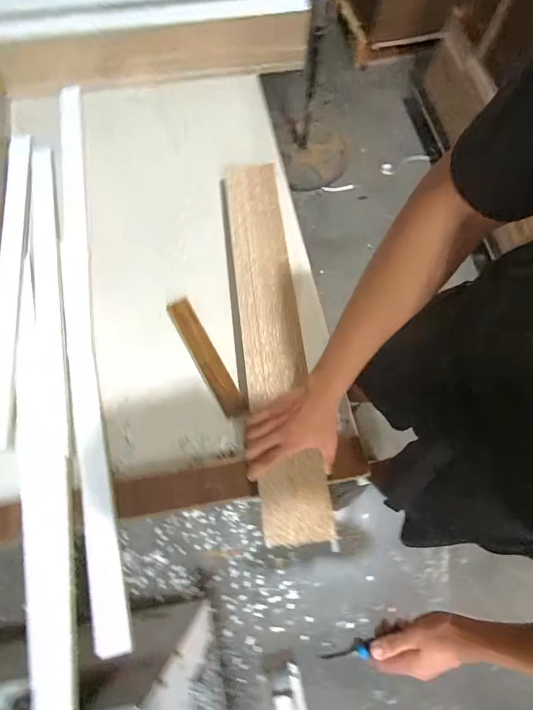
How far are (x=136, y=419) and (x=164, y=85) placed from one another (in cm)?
88.2

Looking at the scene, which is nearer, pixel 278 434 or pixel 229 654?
pixel 278 434

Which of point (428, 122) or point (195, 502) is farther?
point (428, 122)

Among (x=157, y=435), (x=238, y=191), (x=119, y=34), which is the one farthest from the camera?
(x=119, y=34)

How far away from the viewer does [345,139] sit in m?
2.009

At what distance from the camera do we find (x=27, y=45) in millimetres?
867

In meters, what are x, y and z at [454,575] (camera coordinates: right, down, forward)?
(0.643, 0.764, 1.229)

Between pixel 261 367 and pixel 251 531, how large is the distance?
0.906m

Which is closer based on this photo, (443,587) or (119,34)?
(119,34)

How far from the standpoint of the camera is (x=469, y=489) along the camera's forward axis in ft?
1.439

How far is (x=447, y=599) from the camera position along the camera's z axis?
1200 millimetres

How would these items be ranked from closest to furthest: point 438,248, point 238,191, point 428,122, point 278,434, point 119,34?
point 438,248 → point 278,434 → point 238,191 → point 119,34 → point 428,122

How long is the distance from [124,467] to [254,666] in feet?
3.298

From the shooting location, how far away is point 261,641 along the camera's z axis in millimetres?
1163

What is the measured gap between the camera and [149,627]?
96.4cm

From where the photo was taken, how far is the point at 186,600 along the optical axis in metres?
1.194

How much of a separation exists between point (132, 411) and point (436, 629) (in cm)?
56.7

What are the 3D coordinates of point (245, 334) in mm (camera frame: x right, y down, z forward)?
(-40, -34, 674)

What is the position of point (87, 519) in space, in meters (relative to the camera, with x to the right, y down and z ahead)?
(-0.297, 0.275, 0.570)

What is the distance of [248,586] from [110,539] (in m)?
0.852

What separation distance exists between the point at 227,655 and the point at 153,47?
1759 mm

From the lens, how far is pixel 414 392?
2.376ft

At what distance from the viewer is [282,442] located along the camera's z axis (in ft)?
1.832
